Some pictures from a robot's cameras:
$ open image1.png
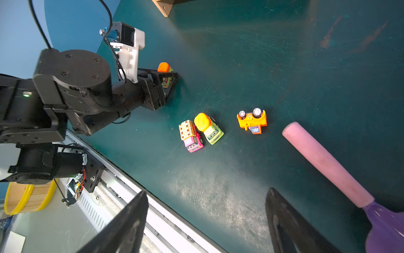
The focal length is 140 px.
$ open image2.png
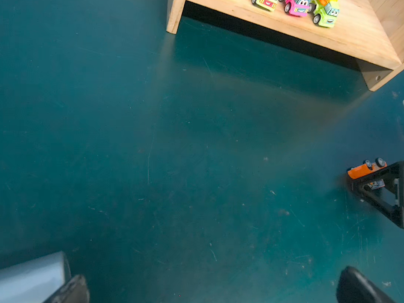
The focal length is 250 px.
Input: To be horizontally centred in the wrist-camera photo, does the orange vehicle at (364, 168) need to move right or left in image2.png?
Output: left
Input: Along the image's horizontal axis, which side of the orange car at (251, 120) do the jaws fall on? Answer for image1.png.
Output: left
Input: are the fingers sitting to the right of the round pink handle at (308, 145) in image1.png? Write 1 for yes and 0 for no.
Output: 0
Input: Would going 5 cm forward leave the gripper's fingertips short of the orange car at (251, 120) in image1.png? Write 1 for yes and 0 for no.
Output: 1
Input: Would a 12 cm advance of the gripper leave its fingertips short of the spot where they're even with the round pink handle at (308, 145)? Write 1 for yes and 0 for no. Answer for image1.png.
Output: 0
